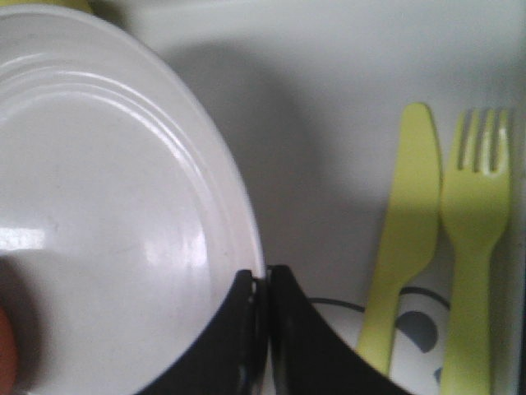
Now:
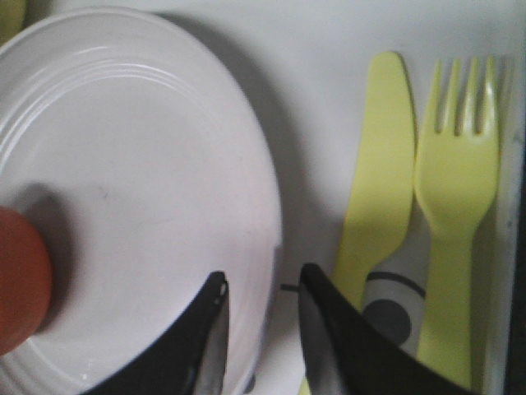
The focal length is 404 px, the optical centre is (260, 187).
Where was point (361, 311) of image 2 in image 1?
[394, 319]
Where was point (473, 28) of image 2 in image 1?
[488, 86]
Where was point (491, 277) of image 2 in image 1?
[506, 290]
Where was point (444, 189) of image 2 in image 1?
[466, 216]
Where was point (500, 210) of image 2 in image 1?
[512, 233]
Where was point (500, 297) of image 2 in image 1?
[514, 307]
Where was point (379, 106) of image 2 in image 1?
[409, 146]
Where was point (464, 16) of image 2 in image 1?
[481, 76]
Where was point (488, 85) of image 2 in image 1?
[502, 132]
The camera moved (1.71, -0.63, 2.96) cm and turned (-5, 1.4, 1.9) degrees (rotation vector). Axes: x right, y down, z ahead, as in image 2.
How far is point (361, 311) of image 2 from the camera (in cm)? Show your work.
In image 1: (394, 319)
Lens distortion: small
With the camera's turn undone = (394, 319) rotated by (5, -1.4, -1.9) degrees = (384, 276)
Disparity in y = 276 - 311 = -35 px
Pixels from centre = 276 - 187 = 89 px
Depth = (focal length * move down - pixels from centre * move ahead) / disparity = (404 * (-0.63) - 89 * 2.96) / (-35) = (-254.52 - 263.44) / (-35) = -517.96 / (-35) = 14.8 cm
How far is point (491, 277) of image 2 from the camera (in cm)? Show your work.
In image 1: (506, 290)
Lens distortion: small
With the camera's turn undone = (506, 290) rotated by (5, -1.4, -1.9) degrees = (491, 244)
Disparity in y = 244 - 277 = -33 px
Pixels from centre = 244 - 187 = 57 px
Depth = (focal length * move down - pixels from centre * move ahead) / disparity = (404 * (-0.63) - 57 * 2.96) / (-33) = (-254.52 - 168.72) / (-33) = -423.24 / (-33) = 12.8 cm
